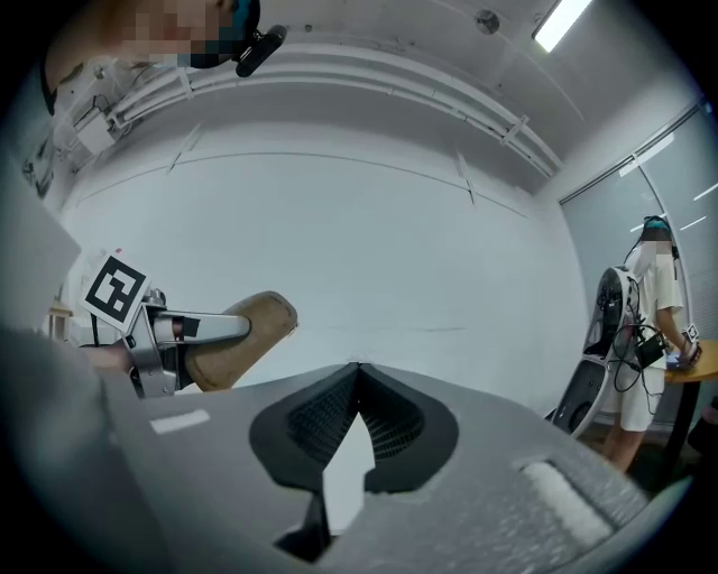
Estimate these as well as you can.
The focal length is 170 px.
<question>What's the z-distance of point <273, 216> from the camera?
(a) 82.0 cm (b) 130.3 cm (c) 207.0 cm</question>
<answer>a</answer>
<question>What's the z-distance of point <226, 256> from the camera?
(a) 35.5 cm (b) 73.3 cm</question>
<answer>b</answer>
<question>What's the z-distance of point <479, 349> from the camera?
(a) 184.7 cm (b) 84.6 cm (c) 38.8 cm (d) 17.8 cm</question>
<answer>b</answer>
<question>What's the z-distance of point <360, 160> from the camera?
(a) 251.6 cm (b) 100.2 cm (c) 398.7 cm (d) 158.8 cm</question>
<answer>b</answer>
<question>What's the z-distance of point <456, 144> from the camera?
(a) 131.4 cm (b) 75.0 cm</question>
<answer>a</answer>
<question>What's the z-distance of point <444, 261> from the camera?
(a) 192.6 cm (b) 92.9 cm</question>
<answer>b</answer>
